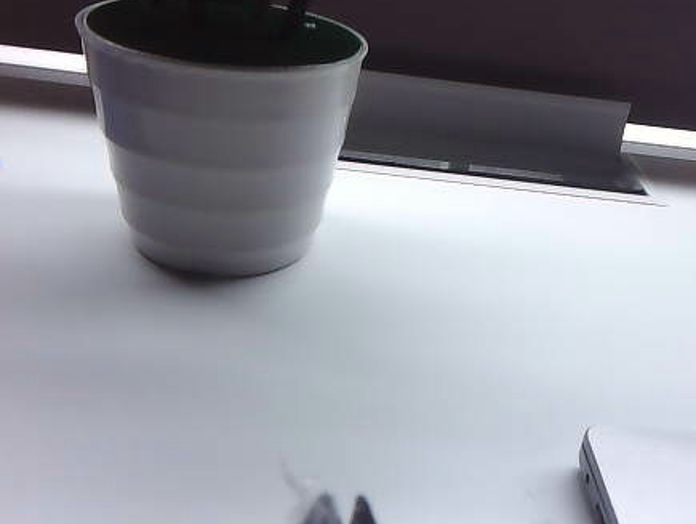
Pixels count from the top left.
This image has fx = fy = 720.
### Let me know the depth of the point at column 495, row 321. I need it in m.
The point at column 495, row 321 sits about 0.419 metres away.

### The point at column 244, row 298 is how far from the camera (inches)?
The depth is 16.3 inches.

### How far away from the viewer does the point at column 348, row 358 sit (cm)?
I'd estimate 37.6 centimetres.

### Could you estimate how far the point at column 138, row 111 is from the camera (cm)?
Roughly 37.5 centimetres from the viewpoint.

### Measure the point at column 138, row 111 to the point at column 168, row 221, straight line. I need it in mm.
About 65 millimetres apart.

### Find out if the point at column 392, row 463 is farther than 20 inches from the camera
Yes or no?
no

